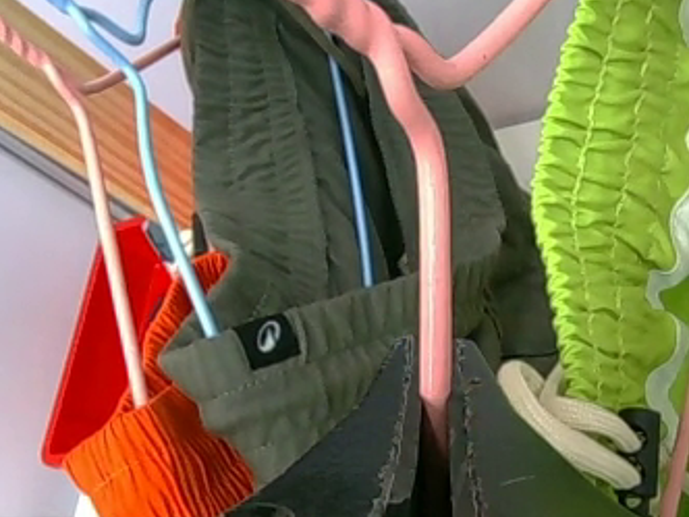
Work out how far pixel (231, 196) is from the camera's viewpoint.
[A] 19.6 cm
[B] 31.4 cm
-> [B] 31.4 cm
Quick one: depth of pixel (665, 30)?
[A] 34.1 cm
[B] 17.3 cm
-> [B] 17.3 cm
Distance of pixel (63, 252) from camera < 200 cm?
[A] Yes
[B] No
-> [A] Yes
